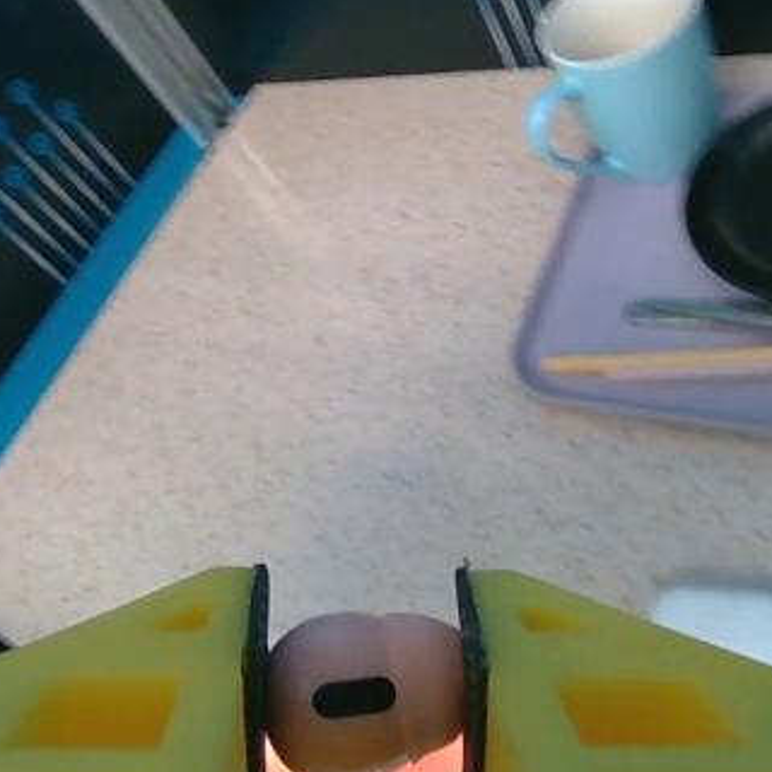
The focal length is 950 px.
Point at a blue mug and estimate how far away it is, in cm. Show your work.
Pixel: (623, 32)
Endpoints: (556, 71), (712, 71)
Apparent size = 712 - 556 = 156 px
Real size ≈ 8.3 cm
Distance from the camera = focal length × real size / apparent size = 950 × 8.3 / 156 = 50.5 cm
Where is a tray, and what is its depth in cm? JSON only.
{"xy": [623, 249], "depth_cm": 52.3}
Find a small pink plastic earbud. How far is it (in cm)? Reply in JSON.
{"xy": [360, 683], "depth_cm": 8.2}
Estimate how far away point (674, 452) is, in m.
0.44
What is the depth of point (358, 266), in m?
0.63
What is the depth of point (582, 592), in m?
0.42
